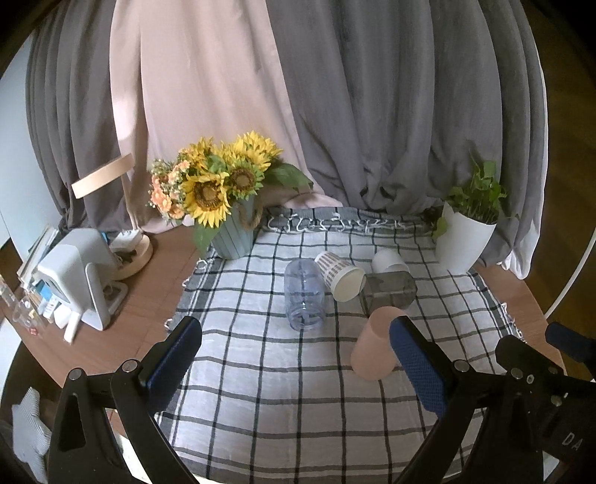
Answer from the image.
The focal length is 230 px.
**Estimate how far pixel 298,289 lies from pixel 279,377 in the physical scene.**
Estimated: 14.2 cm.

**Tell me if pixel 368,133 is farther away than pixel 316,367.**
yes

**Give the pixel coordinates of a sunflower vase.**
233,231

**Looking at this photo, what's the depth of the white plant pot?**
About 39.6 cm from the camera.

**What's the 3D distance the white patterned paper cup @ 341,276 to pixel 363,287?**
6.7 cm

